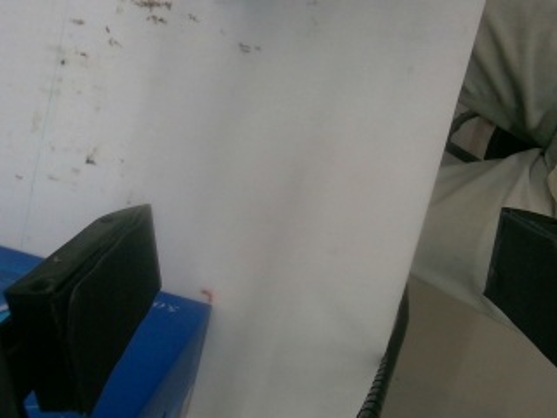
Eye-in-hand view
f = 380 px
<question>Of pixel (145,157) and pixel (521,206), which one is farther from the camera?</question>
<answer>pixel (521,206)</answer>
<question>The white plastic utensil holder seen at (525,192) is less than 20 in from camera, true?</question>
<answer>white plastic utensil holder not found</answer>
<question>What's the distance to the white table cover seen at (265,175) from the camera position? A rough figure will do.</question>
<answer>11 in</answer>
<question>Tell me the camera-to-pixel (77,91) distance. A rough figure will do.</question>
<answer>11 in</answer>
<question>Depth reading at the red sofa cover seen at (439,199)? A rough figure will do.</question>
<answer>not in frame</answer>
